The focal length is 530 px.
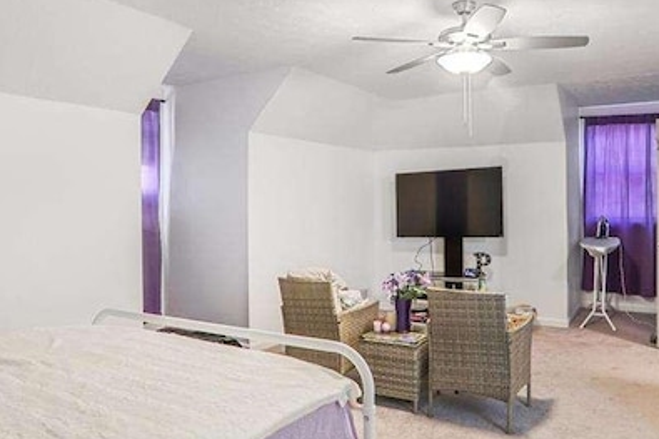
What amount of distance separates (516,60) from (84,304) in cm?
366

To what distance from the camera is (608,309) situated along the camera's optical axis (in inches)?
234

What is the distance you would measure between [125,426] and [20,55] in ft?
8.00

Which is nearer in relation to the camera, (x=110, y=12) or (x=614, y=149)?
(x=110, y=12)

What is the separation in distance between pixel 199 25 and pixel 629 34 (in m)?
2.85

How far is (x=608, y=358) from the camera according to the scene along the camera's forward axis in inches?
168

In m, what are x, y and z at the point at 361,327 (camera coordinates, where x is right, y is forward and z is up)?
(0.24, 3.75, -0.76)

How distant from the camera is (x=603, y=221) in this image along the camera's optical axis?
19.1 feet

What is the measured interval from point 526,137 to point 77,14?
4.31 m

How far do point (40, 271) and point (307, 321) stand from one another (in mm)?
1678

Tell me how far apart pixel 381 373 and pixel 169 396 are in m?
1.97

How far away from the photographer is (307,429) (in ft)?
5.30

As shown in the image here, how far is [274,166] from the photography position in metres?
5.02

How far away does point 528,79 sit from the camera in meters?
4.69

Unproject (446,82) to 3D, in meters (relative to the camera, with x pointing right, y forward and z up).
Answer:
(1.11, 4.84, 1.29)

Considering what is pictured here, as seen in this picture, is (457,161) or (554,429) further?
(457,161)

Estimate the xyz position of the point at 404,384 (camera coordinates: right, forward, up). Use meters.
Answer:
(0.48, 3.29, -1.03)

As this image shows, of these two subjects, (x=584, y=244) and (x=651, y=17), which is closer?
(x=651, y=17)

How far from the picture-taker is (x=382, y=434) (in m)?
3.01

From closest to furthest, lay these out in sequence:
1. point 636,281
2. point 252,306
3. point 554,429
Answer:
point 554,429 → point 252,306 → point 636,281

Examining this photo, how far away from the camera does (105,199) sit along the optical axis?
12.3 feet

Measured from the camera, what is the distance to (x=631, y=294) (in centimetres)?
587

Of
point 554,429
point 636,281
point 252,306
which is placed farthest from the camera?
point 636,281
